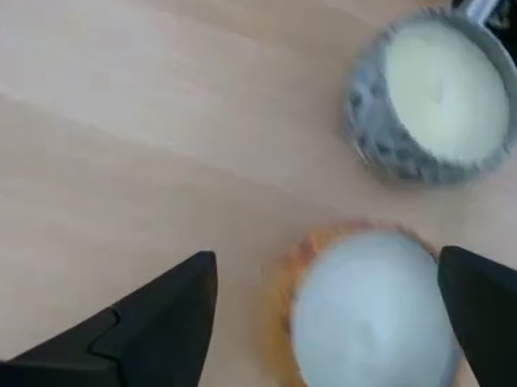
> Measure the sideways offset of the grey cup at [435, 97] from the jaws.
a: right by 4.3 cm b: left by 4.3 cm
a
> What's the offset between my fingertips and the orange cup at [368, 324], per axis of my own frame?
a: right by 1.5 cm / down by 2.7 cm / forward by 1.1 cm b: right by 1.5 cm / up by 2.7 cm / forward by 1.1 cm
a
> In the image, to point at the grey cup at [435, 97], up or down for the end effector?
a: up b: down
a
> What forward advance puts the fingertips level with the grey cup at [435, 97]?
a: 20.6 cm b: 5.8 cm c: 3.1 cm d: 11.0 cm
b
